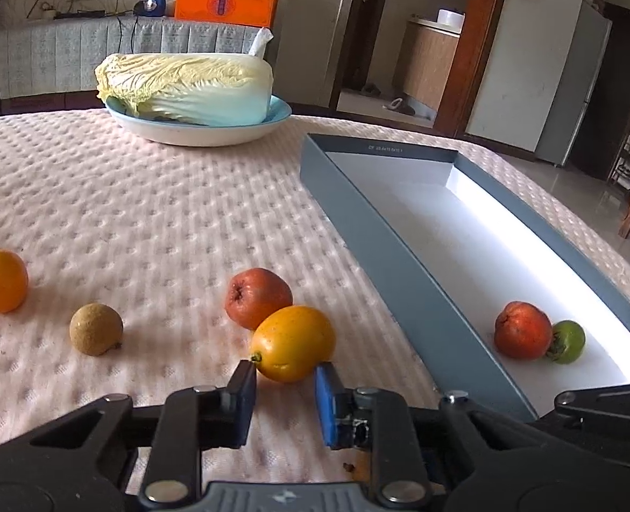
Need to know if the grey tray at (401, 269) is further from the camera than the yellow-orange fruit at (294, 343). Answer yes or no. Yes.
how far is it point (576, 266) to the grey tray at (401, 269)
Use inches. 6.8 inches.
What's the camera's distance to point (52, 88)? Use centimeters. 136.0 centimeters.
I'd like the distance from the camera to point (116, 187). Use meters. 0.285 meters.
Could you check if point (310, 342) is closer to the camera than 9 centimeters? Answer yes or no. No.
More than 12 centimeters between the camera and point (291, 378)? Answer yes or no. Yes.
